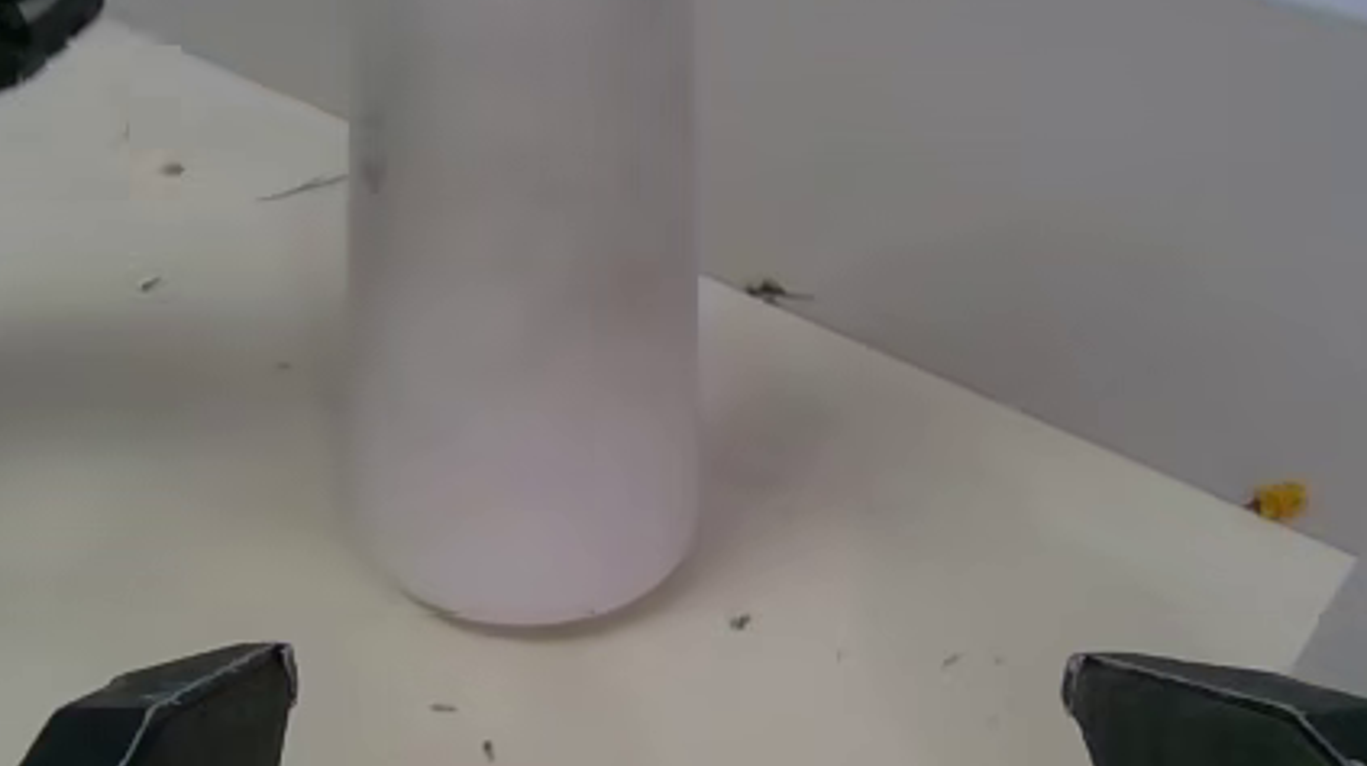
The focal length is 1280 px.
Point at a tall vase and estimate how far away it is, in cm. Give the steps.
Pixel: (518, 399)
Opposite edges: (353, 247), (693, 247)
Size in pixels = 693 - 353 = 340 px
Physical size: about 6.4 cm
Distance = focal length * physical size / size in pixels = 1280 * 6.4 / 340 = 24.1 cm
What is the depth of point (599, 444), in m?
0.253
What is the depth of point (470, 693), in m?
0.274
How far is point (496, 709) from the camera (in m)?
0.271
